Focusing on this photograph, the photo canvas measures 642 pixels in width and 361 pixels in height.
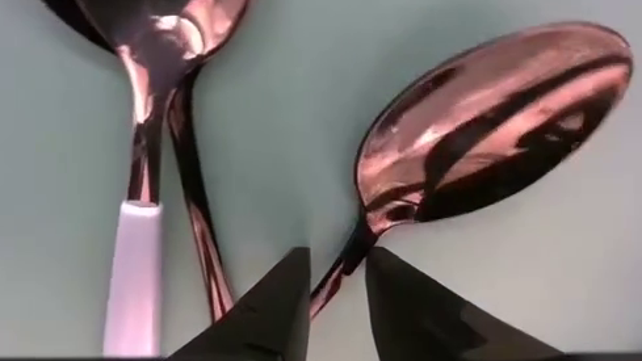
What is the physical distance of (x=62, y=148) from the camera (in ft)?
0.234

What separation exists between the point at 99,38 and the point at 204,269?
0.048 m

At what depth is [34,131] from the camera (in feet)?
0.228

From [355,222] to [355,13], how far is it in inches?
1.66

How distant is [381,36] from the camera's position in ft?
0.236

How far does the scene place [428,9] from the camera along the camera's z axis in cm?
7.7

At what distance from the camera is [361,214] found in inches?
3.51

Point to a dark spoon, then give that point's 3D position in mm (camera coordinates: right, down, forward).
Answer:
[492, 120], at (31, -11, 79)

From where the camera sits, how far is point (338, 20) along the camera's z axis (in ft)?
0.229

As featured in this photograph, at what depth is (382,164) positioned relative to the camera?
8.3cm

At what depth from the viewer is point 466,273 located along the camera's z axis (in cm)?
10.6

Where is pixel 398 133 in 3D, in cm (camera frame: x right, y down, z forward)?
(1.4, -0.9, 8.0)

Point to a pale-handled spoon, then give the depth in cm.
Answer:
[138,278], 8.4 cm

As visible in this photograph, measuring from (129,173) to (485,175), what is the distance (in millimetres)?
67

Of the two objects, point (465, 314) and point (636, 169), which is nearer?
point (465, 314)

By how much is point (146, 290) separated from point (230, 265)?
1.8 cm

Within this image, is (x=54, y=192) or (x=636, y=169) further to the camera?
(x=636, y=169)

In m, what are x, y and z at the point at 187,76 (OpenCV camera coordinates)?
(-0.022, -0.017, 0.069)
